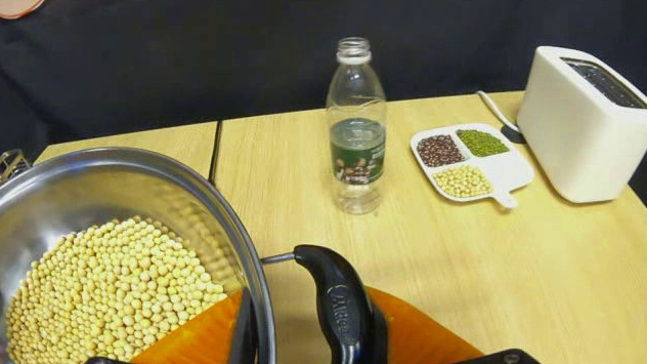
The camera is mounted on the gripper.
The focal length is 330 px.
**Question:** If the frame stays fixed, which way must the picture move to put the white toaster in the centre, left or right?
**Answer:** Left.

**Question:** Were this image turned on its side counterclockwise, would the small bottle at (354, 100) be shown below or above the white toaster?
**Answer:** Below.

